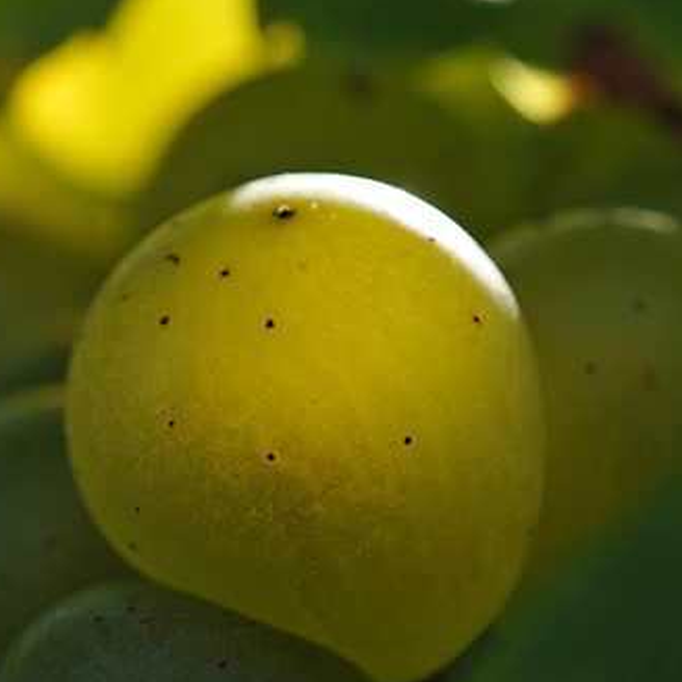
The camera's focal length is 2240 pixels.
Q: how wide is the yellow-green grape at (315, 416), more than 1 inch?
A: No
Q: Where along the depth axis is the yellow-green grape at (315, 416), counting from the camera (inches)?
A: Approx. 2.4 inches
